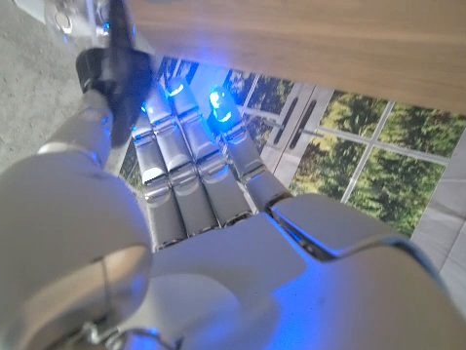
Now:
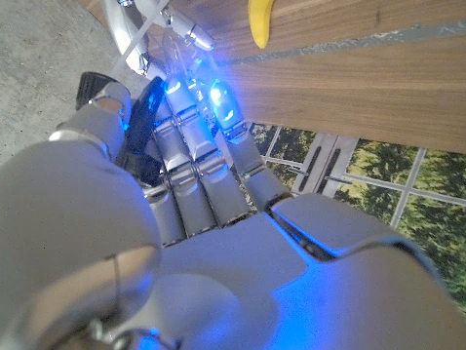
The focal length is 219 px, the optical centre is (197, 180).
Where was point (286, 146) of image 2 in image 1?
[263, 97]
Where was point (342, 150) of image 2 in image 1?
[318, 102]
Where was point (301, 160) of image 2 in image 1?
[278, 112]
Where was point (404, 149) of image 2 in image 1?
[374, 102]
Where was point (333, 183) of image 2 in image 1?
[306, 136]
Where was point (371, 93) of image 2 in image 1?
[352, 41]
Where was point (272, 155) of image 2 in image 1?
[249, 106]
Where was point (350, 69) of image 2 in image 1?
[334, 13]
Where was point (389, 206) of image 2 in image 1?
[354, 158]
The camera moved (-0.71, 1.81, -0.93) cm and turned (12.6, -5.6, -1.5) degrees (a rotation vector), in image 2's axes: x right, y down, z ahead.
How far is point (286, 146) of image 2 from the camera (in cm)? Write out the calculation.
Same point in image 1: (263, 97)
Lens distortion: small, but non-square pixels can throw off triangulation
Estimated depth ≈ 65.1 cm
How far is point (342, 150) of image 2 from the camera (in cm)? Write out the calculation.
Same point in image 1: (318, 102)
Lens distortion: small, but non-square pixels can throw off triangulation
Estimated depth ≈ 54.3 cm
